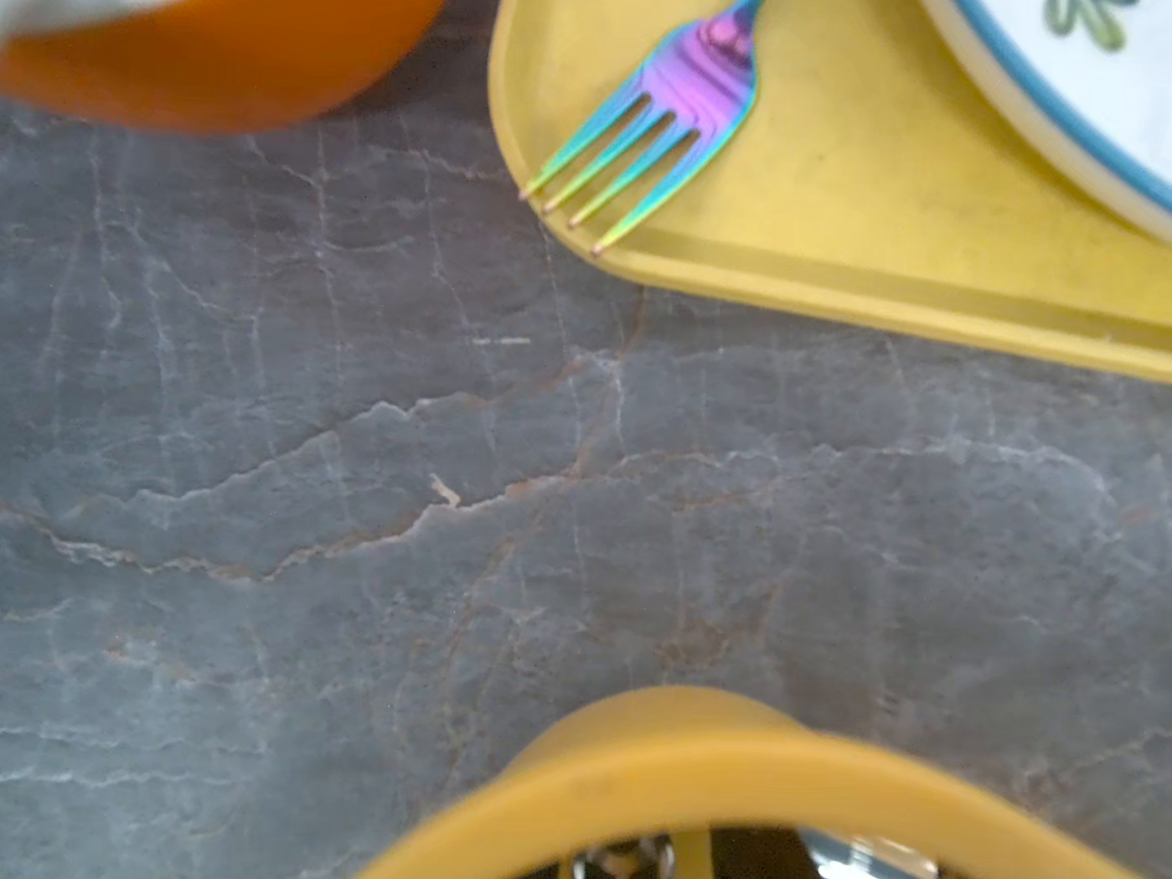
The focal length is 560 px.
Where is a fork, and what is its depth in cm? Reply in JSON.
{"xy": [685, 94], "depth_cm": 11.3}
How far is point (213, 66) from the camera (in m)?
0.072
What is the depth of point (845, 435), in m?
0.114
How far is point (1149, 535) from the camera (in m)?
0.113
